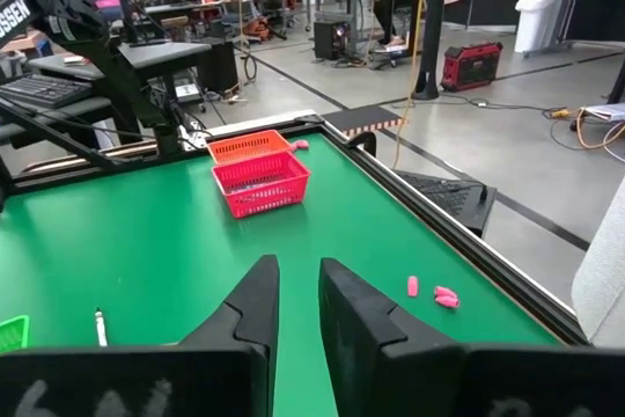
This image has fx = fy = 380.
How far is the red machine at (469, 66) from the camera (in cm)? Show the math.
True span ≈ 49.5 cm
Edges: (444, 70), (497, 63)
Span in pixels = √((497 − 444)² + (70 − 63)²) = 53 px
Depth = focal length × true span / span in pixels = 380 × 49.5 / 53 = 354.9 cm
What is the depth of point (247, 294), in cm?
7.9
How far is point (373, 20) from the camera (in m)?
4.562
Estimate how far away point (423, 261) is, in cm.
50.9
